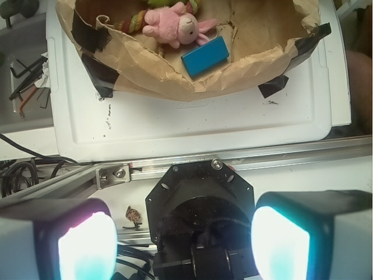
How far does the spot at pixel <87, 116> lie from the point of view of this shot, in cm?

30.6cm

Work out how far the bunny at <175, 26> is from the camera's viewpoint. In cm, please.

24.7cm

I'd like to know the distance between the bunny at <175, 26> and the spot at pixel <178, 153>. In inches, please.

7.1in

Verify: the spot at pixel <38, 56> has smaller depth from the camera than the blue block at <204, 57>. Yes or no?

no

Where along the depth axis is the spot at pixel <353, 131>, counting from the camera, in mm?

287mm

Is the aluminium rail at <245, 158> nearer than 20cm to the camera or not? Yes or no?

no

